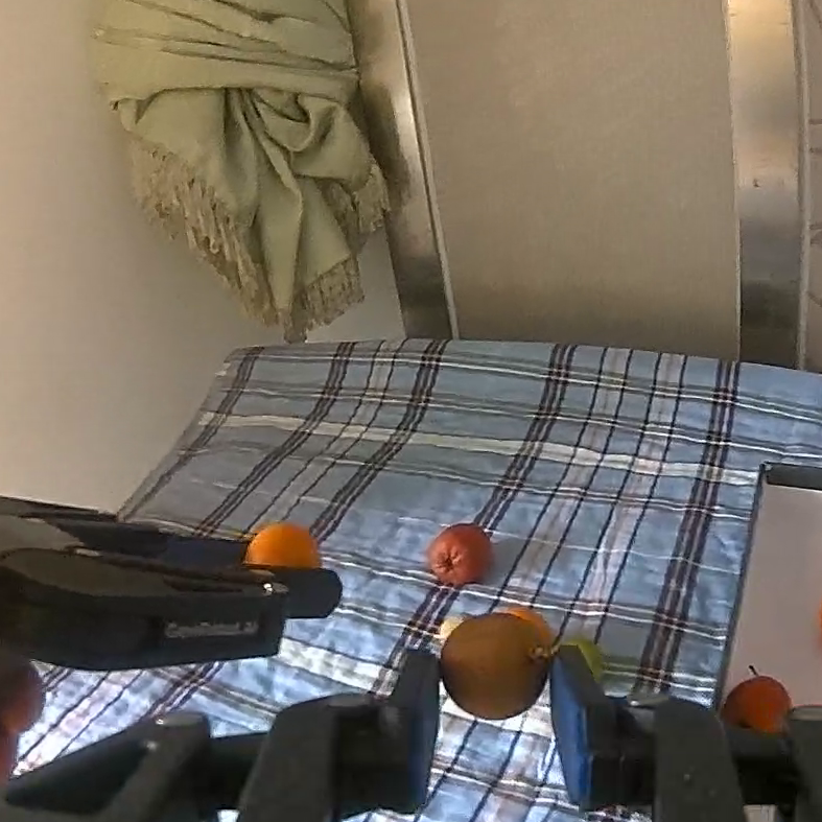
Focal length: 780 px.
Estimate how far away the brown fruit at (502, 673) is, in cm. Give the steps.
Actual span ~ 1.9 cm
Edge pixels: (490, 612), (511, 718)
Apparent span = sqrt((511 - 490)**2 + (718 - 612)**2) = 108 px
Distance = focal length * actual span / apparent span = 780 * 1.9 / 108 = 13.7 cm
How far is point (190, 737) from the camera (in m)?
0.080
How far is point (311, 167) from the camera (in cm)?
64.2
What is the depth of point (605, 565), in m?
0.430
